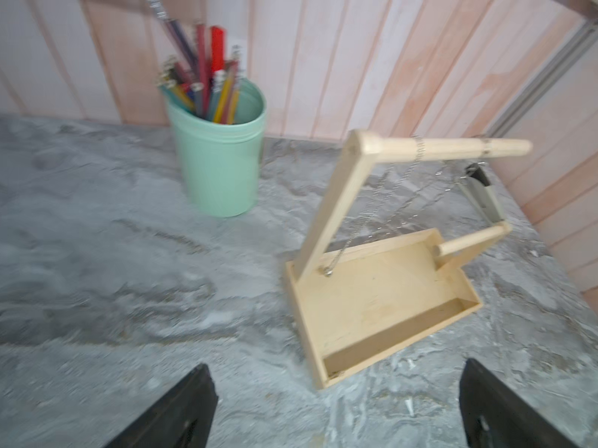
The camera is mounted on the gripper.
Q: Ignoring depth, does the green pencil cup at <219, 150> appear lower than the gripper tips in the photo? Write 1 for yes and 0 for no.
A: 0
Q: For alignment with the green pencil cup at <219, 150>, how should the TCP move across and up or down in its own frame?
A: left 130 mm, then up 35 mm
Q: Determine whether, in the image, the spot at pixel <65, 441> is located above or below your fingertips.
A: below
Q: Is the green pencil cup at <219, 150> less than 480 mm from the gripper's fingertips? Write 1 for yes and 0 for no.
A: 1
